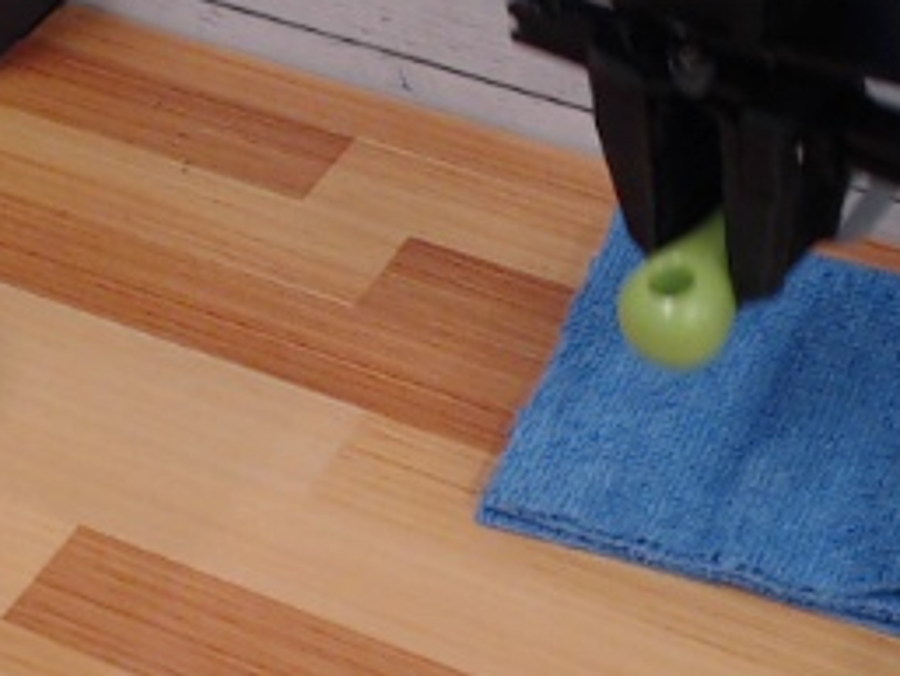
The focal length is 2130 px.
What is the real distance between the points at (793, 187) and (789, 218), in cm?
0.9
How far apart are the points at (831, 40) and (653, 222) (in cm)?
6.7
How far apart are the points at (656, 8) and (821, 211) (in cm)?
6.4
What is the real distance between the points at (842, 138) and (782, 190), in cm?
1.5
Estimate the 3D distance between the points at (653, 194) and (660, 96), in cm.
2.5
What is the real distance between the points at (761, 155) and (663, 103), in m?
0.029
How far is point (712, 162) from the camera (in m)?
0.448
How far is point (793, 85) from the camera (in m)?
0.395
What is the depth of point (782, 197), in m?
0.404
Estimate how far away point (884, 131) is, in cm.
39.2
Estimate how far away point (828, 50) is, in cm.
38.1
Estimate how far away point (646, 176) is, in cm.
42.7
